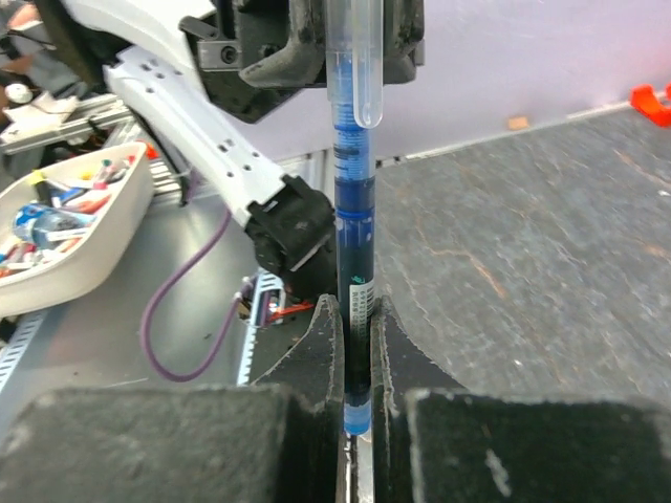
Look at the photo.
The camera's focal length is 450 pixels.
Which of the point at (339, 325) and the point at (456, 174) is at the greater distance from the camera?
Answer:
The point at (456, 174).
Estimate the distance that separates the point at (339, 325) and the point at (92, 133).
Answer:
Approximately 125.0 cm.
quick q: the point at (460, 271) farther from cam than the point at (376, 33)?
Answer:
Yes.
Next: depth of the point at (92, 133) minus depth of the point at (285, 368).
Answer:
Approximately 107.5 cm.
